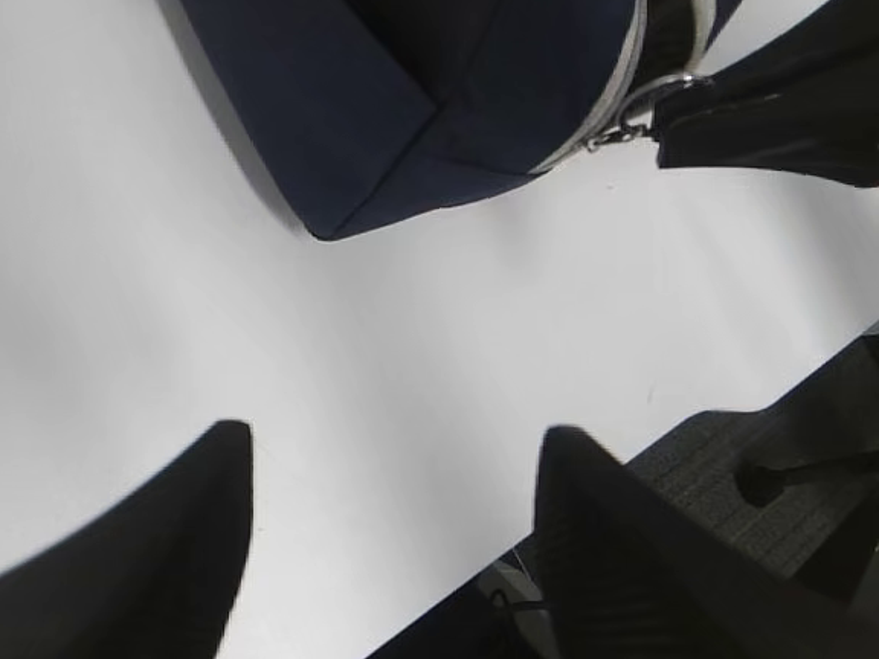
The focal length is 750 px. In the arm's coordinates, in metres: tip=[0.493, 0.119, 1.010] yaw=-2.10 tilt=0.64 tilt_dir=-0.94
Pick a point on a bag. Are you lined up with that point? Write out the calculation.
Bag: pixel (396, 98)
Spot straight below the gripper: (248, 489)
Gap right in the image: about 0.028 m
Gap up in the image: about 0.130 m
Image right, in the arm's axes = (cos(yaw), sin(yaw)) = (cos(-2.10), sin(-2.10)) = (-0.505, -0.863)
Image up, in the arm's axes = (-sin(yaw), cos(yaw)) = (0.863, -0.505)
Move = gap right * image right + gap up * image up = 0.028 * (-0.505, -0.863) + 0.130 * (0.863, -0.505) = (0.098, -0.090) m
New position = tip + move = (0.493, 0.119) + (0.098, -0.090) = (0.591, 0.029) m
Length of the move = sqrt(0.098^2 + (-0.090)^2) = 0.133 m
Lined up (within 0.02 m)? 0.133 >= 0.02, so no
